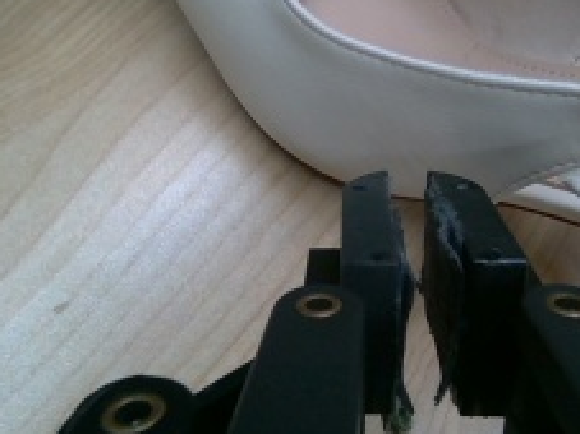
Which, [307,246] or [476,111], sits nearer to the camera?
[476,111]

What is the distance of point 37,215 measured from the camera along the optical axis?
0.13 metres

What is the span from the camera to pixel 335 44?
0.367 ft

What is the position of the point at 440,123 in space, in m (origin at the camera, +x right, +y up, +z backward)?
(0.029, 0.018, -0.104)

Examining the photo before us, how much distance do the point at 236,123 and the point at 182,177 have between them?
21mm

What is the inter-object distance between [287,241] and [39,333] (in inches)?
2.21

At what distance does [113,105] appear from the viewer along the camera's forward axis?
0.461 feet

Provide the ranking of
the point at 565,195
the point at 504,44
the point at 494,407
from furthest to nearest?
the point at 504,44 → the point at 565,195 → the point at 494,407

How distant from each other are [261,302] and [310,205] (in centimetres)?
2.8

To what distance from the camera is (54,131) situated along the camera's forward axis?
135 mm

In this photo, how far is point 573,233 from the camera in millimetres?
156

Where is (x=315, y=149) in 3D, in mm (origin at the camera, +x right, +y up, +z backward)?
(6, 16, -133)

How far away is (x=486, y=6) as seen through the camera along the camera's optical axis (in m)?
0.15

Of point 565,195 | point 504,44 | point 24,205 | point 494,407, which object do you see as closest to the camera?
point 494,407

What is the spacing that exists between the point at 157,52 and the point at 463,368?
0.11m

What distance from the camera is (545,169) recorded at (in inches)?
3.68

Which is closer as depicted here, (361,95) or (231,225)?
(361,95)

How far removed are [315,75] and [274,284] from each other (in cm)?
4.9

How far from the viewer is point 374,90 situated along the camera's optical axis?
11.1 cm

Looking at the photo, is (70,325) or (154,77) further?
(154,77)

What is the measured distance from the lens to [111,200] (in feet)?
0.43

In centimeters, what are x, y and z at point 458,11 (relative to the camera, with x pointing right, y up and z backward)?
(5.0, 6.1, -16.0)

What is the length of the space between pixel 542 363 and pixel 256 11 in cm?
9.4
